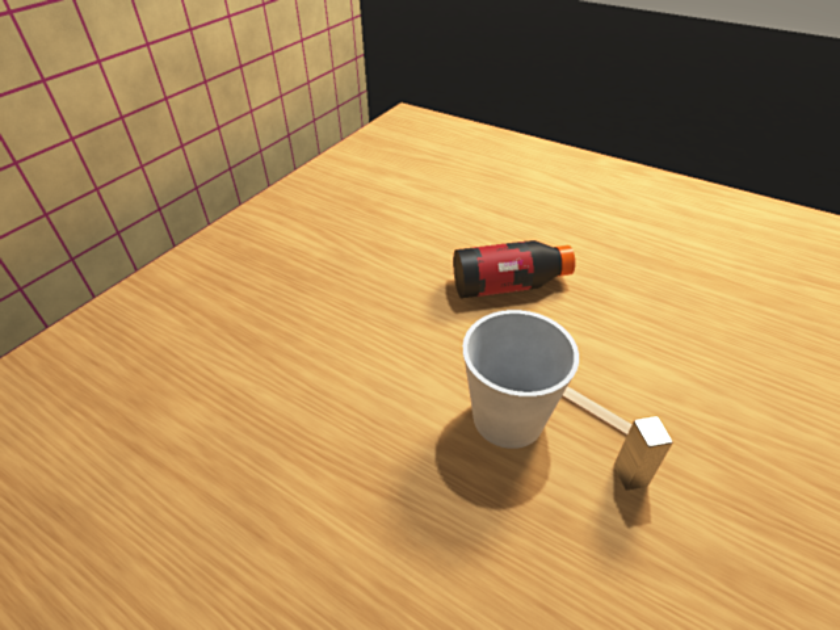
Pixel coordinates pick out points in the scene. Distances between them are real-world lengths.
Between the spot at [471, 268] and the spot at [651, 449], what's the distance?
22 centimeters

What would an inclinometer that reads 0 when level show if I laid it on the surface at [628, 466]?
90 deg

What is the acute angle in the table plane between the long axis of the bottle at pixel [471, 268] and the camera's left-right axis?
10 deg

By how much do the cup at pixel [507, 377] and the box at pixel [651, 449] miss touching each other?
5 centimeters

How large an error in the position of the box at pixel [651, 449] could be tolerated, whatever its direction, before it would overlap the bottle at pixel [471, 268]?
18 centimeters

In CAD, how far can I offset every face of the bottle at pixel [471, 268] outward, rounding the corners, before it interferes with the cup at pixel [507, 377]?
10 centimeters

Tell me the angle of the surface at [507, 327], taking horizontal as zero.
81 deg

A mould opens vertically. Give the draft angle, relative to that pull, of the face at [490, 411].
9 deg

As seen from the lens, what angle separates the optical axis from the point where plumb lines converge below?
46 deg

